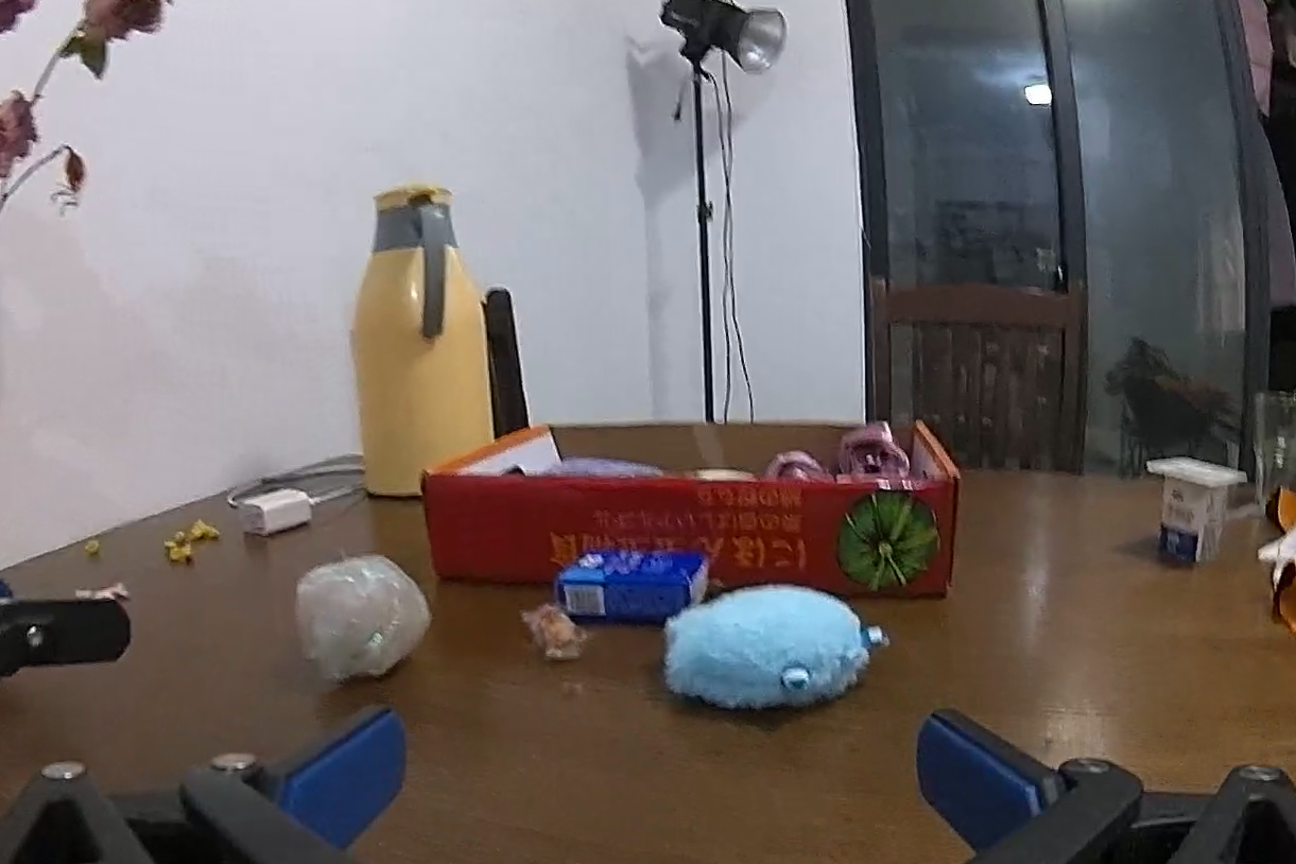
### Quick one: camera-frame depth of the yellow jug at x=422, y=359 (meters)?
0.721 m.

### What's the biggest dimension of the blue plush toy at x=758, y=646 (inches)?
3.6 in.

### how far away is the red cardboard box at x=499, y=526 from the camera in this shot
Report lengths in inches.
19.0 in.

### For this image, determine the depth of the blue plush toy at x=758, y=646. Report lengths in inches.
12.5 in.

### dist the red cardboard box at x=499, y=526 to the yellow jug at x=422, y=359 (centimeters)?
31.6 cm.

